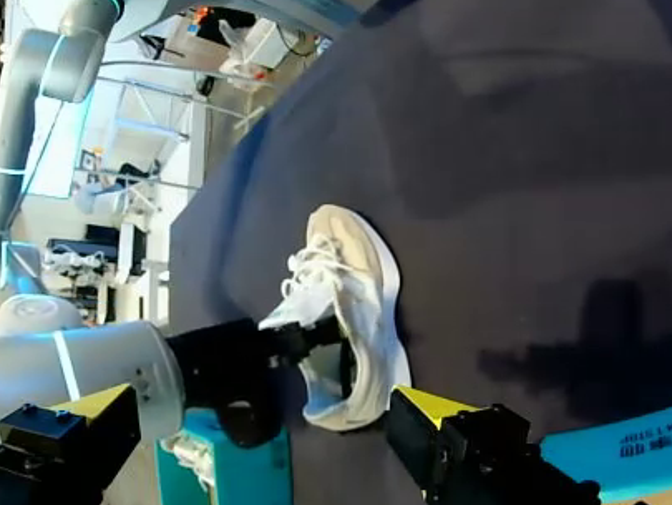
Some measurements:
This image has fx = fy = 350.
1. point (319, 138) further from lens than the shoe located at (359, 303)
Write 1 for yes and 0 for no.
1
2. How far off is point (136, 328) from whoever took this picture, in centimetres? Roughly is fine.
22 cm.
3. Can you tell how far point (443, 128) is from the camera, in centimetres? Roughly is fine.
40 cm.
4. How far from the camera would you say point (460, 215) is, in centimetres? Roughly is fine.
37 cm.
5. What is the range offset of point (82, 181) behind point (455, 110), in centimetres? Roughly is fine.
280 cm.
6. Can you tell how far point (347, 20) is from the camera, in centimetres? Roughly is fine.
79 cm.
